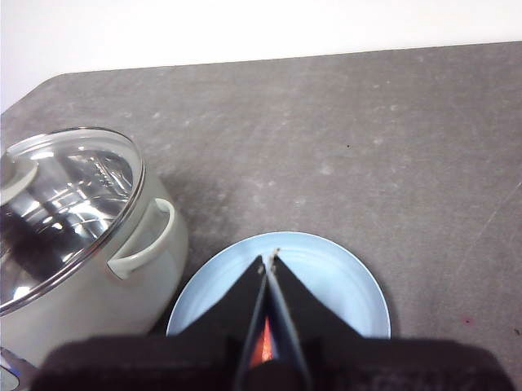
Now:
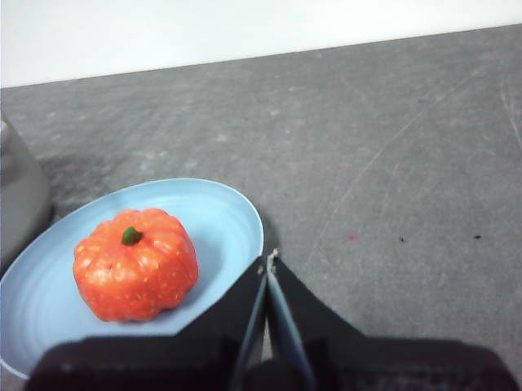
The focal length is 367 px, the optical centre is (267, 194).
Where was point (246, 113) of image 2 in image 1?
[348, 138]
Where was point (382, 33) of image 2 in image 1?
[493, 34]
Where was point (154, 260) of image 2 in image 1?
hidden
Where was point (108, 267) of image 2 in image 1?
hidden
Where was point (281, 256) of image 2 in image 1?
[400, 330]
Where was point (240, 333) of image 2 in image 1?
on the gripper
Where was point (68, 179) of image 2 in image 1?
[189, 204]
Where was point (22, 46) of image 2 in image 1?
[119, 32]
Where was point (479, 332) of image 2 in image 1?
out of view
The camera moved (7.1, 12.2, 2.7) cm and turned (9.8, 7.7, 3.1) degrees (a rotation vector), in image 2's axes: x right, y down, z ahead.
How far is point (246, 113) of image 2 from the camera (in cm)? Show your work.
Same point in image 1: (348, 138)
Lens distortion: small
Without the rotation = (348, 138) rotated by (-9.8, -7.7, -3.1) degrees = (295, 199)
Shift in y = 199 - 113 = 86 px
Pixels from centre = 199 - 194 = 5 px
Depth = (focal length * move down - pixels from centre * move ahead) / shift = (367 * 12.2 - 5 * 2.7) / 86 = (4477.4 - 13.5) / 86 = 4463.9 / 86 = 51.9 cm
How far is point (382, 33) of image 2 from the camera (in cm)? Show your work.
Same point in image 1: (493, 34)
Lens distortion: small
Without the rotation = (493, 34) rotated by (-9.8, -7.7, -3.1) degrees = (413, 103)
Shift in y = 103 - 33 = 70 px
Pixels from centre = 103 - 194 = -91 px
Depth = (focal length * move down - pixels from centre * move ahead) / shift = (367 * 12.2 - (-91) * 2.7) / 70 = (4477.4 - (-245.7)) / 70 = 4723.1 / 70 = 67.5 cm
